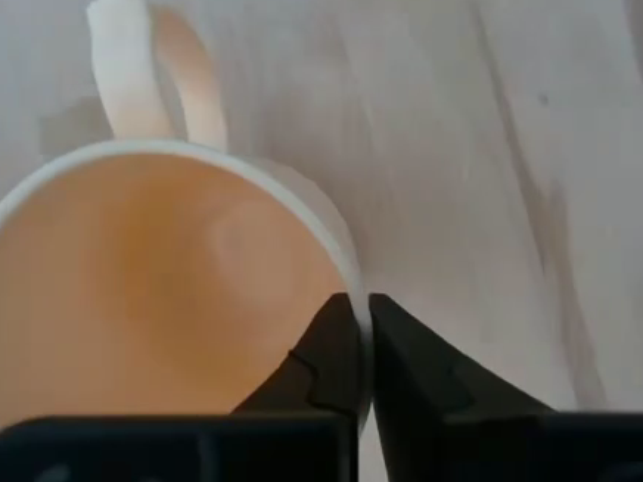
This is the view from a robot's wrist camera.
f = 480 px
The handle at (143, 68) closer than 0.077 meters to the lens?
a) Yes
b) No
b

Work out which of the point at (192, 242) and the point at (167, 5) is closer to the camera.
a) the point at (167, 5)
b) the point at (192, 242)
b

Report the depth value at the point at (615, 3).
a) 0.027 meters
b) 0.049 meters
c) 0.087 meters
d) 0.155 meters
d

